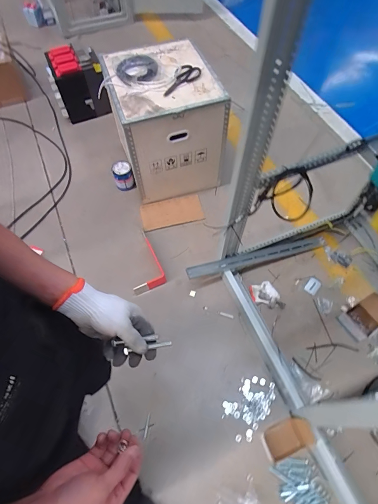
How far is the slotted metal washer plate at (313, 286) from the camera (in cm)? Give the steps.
Edge pixels: (317, 279), (307, 293)
Physical size ≈ 8.0 cm
Size in pixels = sqrt((317 - 307)^2 + (293 - 279)^2) = 17 px
Focal length ≈ 300 px
Distance from the camera = focal length * physical size / size in pixels = 300 * 8.0 / 17 = 141.2 cm
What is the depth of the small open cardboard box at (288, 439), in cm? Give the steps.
Edge pixels: (265, 448), (311, 427)
Physical size ≈ 17.8 cm
Size in pixels = sqrt((311 - 265)^2 + (448 - 427)^2) = 51 px
Distance from the camera = focal length * physical size / size in pixels = 300 * 17.8 / 51 = 104.7 cm
